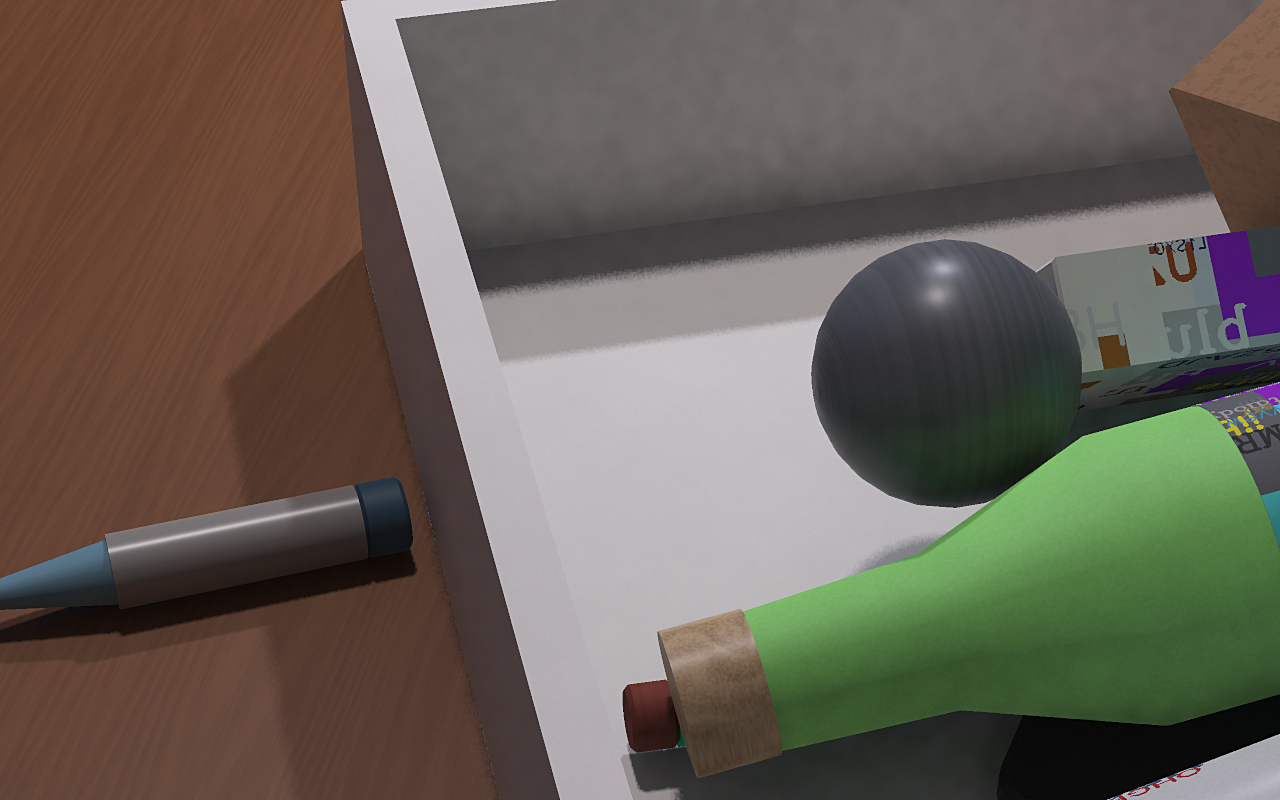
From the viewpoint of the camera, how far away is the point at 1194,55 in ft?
2.23

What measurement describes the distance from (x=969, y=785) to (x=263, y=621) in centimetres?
16.0

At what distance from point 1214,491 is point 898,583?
6.3cm

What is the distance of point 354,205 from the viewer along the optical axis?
68.8cm

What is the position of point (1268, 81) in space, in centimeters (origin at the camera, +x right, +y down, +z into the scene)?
(14.5, -7.3, 58.1)

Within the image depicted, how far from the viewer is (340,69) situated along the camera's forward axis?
2.438 ft

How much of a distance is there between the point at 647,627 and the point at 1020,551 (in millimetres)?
101

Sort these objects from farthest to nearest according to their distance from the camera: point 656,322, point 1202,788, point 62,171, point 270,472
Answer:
point 62,171, point 656,322, point 270,472, point 1202,788

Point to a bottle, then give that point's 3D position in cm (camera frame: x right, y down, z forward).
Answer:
(1026, 603), at (7.4, 3.9, 48.1)

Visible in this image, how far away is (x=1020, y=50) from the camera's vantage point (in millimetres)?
666

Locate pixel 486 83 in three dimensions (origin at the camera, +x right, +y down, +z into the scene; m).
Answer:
(-0.039, -0.080, 0.635)

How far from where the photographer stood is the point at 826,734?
0.49 meters

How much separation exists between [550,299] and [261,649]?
0.14m

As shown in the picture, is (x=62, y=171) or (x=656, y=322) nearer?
(x=656, y=322)

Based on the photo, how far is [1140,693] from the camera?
48.4cm

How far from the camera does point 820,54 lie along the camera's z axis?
0.65 meters

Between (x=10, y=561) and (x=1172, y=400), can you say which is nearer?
(x=10, y=561)

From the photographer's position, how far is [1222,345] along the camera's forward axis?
1.785 ft
